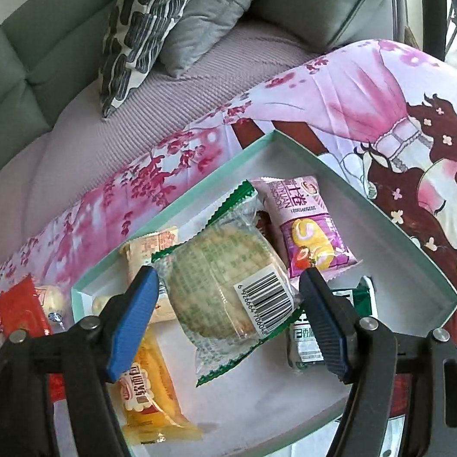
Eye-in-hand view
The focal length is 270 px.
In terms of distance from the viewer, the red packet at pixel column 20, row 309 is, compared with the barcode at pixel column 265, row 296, farther.
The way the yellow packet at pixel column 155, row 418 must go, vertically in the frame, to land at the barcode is up.
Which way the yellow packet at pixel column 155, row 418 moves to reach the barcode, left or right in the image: right.
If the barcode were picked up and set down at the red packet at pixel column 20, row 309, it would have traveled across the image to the left.
